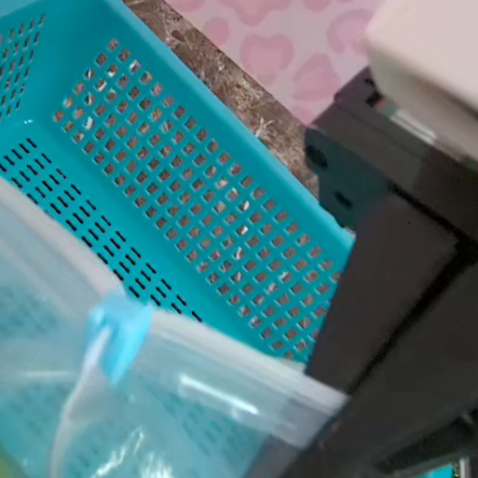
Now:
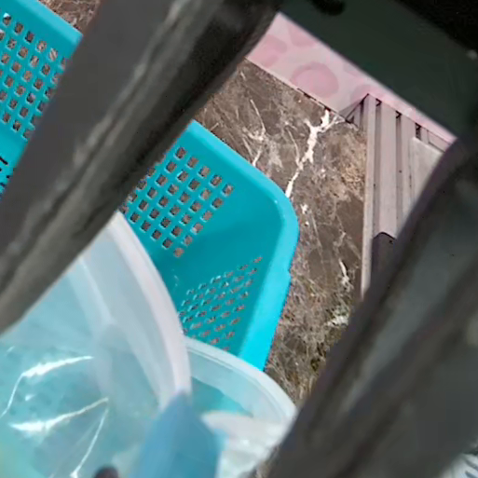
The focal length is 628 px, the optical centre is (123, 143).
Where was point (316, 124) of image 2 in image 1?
hidden
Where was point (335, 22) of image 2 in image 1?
moved
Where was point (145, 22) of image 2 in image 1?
moved
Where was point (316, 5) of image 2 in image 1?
moved
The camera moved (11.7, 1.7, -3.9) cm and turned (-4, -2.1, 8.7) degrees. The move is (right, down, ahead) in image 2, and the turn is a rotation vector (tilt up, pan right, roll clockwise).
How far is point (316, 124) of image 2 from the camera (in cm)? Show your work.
Match in image 1: hidden, so can't triangulate
Depth ≈ 70.6 cm
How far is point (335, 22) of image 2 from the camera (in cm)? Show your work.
Match in image 1: it moved, so can't triangulate
Depth ≈ 11.1 cm
